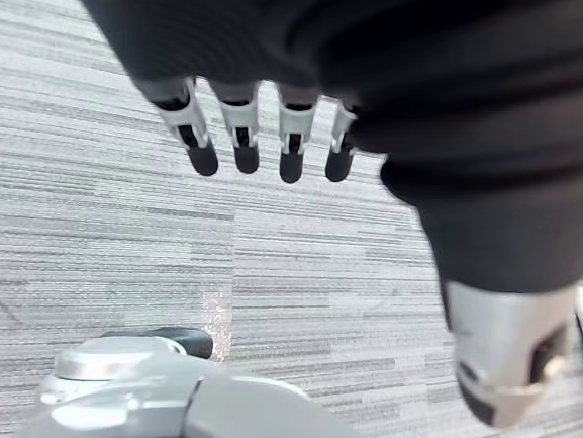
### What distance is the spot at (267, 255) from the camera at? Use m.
0.646 m

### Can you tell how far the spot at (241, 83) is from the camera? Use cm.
7.9 cm

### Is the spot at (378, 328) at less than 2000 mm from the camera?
yes

